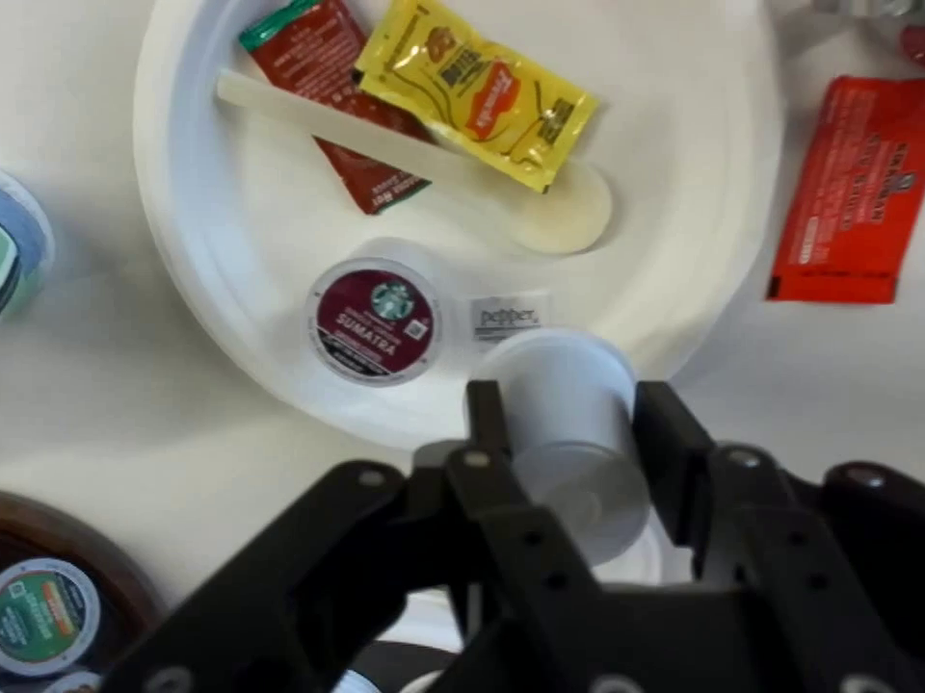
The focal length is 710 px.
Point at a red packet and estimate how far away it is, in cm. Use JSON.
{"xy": [865, 192], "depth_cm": 26.2}
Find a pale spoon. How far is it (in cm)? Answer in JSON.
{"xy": [570, 214], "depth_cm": 26.2}
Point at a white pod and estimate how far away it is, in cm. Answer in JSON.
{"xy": [570, 445], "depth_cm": 14.9}
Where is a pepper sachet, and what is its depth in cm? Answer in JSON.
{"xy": [510, 313], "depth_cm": 29.0}
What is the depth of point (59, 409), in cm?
32.7
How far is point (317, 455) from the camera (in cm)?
33.4
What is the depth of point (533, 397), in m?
0.162
